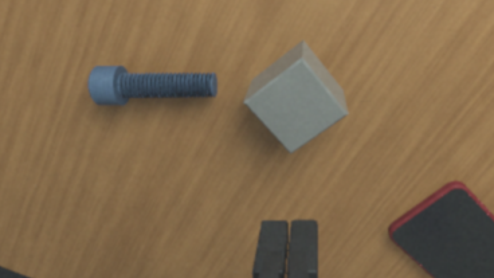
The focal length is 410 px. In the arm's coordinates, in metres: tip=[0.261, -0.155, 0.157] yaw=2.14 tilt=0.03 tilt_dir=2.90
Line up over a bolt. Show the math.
Bolt: pixel (126, 86)
Going straight down, the gripper lands at: (297, 111)
Error right in the picture ≈ -0.103 m
Error up in the picture ≈ 0.009 m
Picture right, in the arm's axes = (cos(yaw), sin(yaw)) = (cos(2.14), sin(2.14)) = (-0.539, 0.842)
Picture up, in the arm's axes = (-sin(yaw), cos(yaw)) = (-0.842, -0.539)
Move = error right × picture right + error up × picture up = -0.103 × (-0.539, 0.842) + 0.009 × (-0.842, -0.539) = (0.048, -0.092) m
New position = tip + move = (0.261, -0.155) + (0.048, -0.092) = (0.309, -0.247) m
Distance to move = √(0.048² + (-0.092)²) = 0.104 m
Lined up before moving (within 0.02 m)? 0.104 ≥ 0.02, so no
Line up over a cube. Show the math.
Cube: pixel (295, 98)
Going straight down, the gripper lands at: (297, 111)
Error right in the picture ≈ 0.000 m
Error up in the picture ≈ 0.007 m
Picture right, in the arm's axes = (cos(yaw), sin(yaw)) = (cos(2.14), sin(2.14)) = (-0.539, 0.842)
Picture up, in the arm's axes = (-sin(yaw), cos(yaw)) = (-0.842, -0.539)
Move = error right × picture right + error up × picture up = 0.000 × (-0.539, 0.842) + 0.007 × (-0.842, -0.539) = (-0.006, -0.004) m
New position = tip + move = (0.261, -0.155) + (-0.006, -0.004) = (0.255, -0.159) m
Distance to move = √((-0.006)² + (-0.004)²) = 0.007 m
Lined up before moving (within 0.02 m)? 0.007 < 0.02, so yes
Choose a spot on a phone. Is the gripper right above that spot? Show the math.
Phone: pixel (471, 254)
Going straight down, the gripper lands at: (297, 111)
Error right in the picture ≈ 0.130 m
Error up in the picture ≈ -0.135 m
Picture right, in the arm's axes = (cos(yaw), sin(yaw)) = (cos(2.14), sin(2.14)) = (-0.539, 0.842)
Picture up, in the arm's axes = (-sin(yaw), cos(yaw)) = (-0.842, -0.539)
Move = error right × picture right + error up × picture up = 0.130 × (-0.539, 0.842) + (-0.135) × (-0.842, -0.539) = (0.044, 0.182) m
New position = tip + move = (0.261, -0.155) + (0.044, 0.182) = (0.305, 0.027) m
Distance to move = √(0.044² + 0.182²) = 0.187 m
Lined up (within 0.02 m)? 0.187 ≥ 0.02, so no
